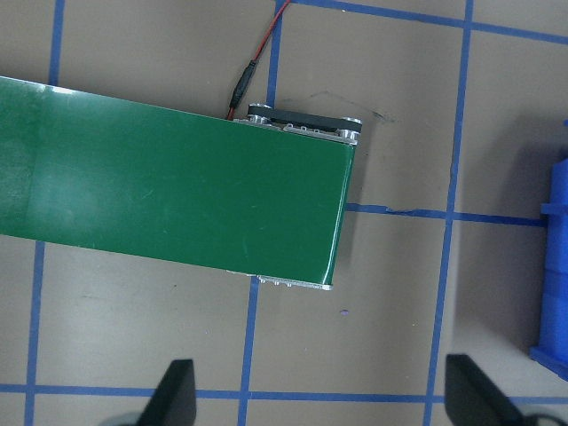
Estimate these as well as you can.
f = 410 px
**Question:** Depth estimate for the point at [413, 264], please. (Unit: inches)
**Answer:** 20.4 in

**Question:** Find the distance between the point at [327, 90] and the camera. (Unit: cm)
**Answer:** 49.3 cm

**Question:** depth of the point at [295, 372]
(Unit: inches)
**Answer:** 20.0 in

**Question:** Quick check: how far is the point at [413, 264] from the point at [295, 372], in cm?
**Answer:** 19.9 cm

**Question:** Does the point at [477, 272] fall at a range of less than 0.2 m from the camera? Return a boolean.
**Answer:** false

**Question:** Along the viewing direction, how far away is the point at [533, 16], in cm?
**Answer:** 52.0 cm

